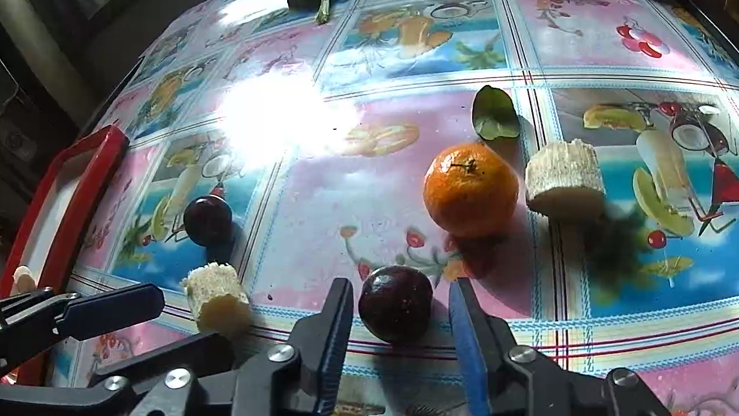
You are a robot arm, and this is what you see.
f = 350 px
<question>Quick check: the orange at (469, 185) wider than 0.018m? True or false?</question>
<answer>true</answer>
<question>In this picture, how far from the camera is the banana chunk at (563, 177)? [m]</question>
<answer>0.113m.</answer>
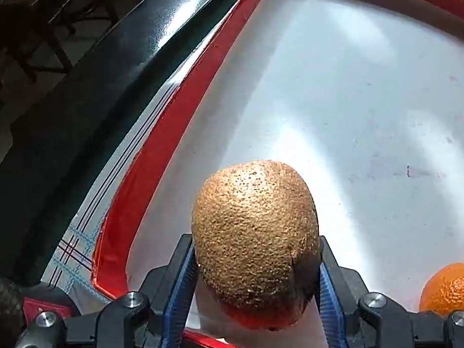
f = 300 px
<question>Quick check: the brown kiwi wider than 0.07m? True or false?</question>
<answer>false</answer>
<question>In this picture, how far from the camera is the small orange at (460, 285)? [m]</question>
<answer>0.093m.</answer>
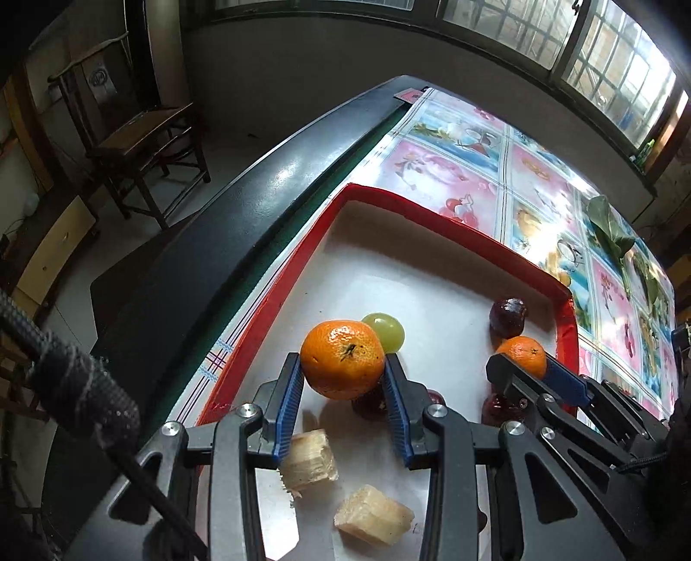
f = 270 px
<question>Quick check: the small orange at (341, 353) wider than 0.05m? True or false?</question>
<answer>false</answer>
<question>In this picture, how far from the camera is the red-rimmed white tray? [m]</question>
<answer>0.181m.</answer>
